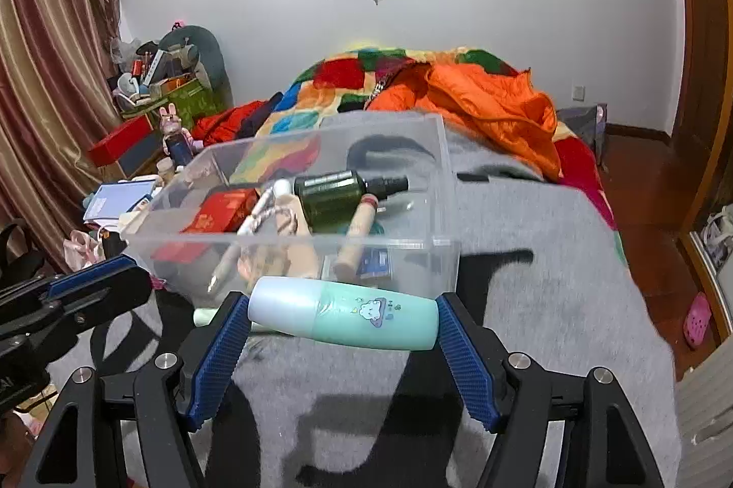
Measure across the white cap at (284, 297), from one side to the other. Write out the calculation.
True span ≈ 2.1 cm
Edges: (277, 330), (290, 277)
Span in the image = √((290 - 277)² + (330 - 277)²) = 55 px
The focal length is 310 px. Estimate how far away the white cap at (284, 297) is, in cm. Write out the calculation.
Distance from the camera = focal length × true span / span in the image = 310 × 2.1 / 55 = 11.8 cm
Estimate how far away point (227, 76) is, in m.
1.82
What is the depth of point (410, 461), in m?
0.12
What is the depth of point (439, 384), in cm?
15.4
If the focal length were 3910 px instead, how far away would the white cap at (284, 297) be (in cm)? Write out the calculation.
Distance from the camera = focal length × true span / span in the image = 3910 × 2.1 / 55 = 149.3 cm
